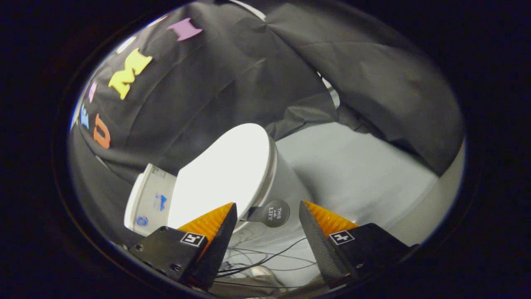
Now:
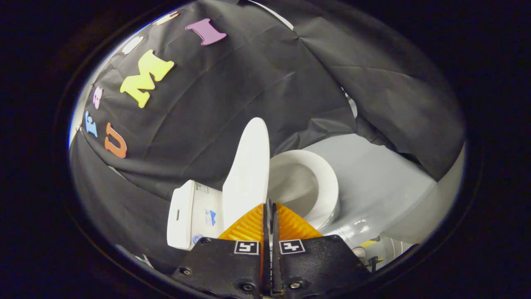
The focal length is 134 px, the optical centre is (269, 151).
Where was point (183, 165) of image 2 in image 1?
[157, 155]
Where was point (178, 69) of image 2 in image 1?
[155, 63]
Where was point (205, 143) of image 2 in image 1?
[178, 133]
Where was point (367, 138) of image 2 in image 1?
[350, 126]
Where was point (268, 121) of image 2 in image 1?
[242, 111]
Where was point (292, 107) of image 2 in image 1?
[265, 95]
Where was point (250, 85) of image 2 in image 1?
[220, 74]
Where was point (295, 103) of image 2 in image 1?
[268, 91]
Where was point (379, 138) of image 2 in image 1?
[364, 126]
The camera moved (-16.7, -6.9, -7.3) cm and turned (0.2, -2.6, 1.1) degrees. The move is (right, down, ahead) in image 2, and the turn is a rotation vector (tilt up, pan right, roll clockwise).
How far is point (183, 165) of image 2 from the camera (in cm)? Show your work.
Match in image 1: (157, 155)
Lens distortion: too large to triangulate
Estimated depth ≈ 96.4 cm
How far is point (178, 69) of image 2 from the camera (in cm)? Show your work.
Match in image 1: (155, 63)
Lens distortion: too large to triangulate
Estimated depth ≈ 48.5 cm
